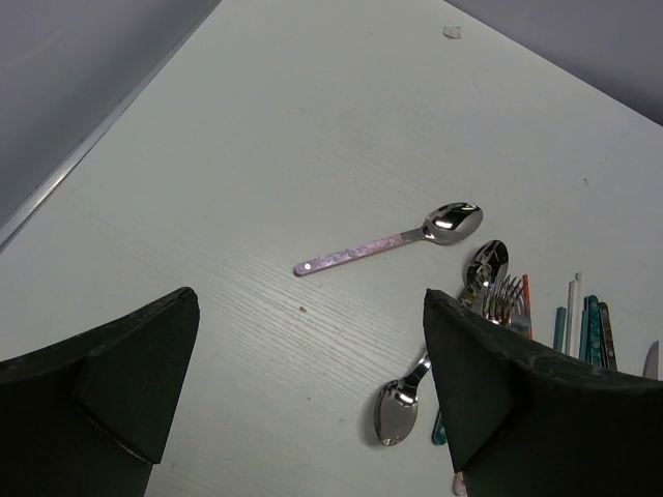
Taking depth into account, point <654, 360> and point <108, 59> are 66.8 cm apart.
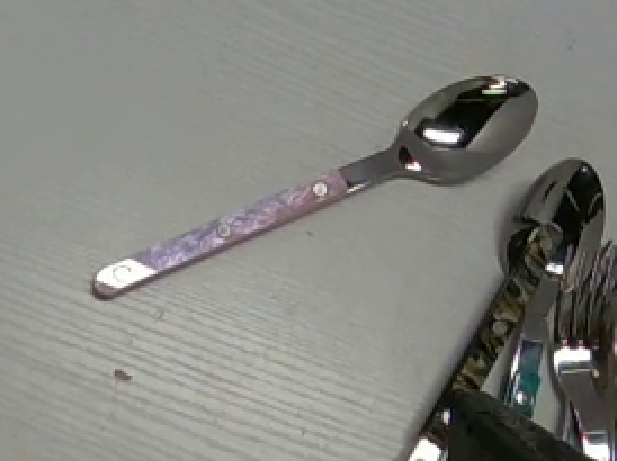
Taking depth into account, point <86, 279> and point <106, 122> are 7.0 cm apart.
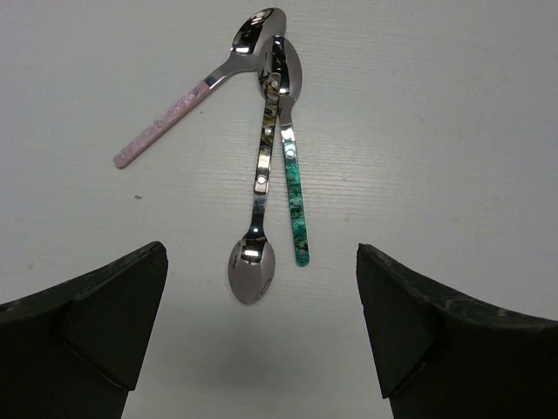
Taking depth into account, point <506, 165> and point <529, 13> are 15.6 cm apart.
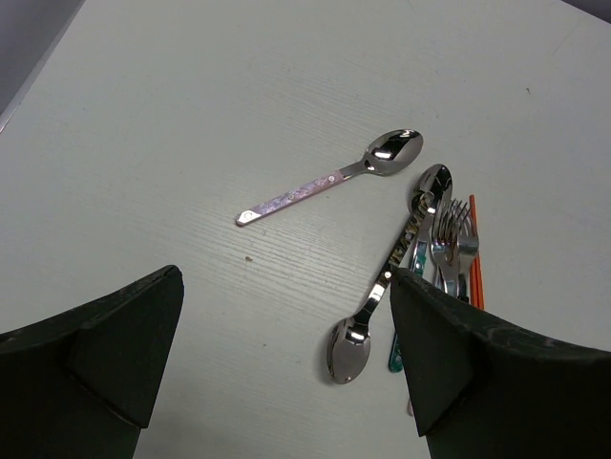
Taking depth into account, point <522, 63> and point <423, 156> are 20.5 cm apart.
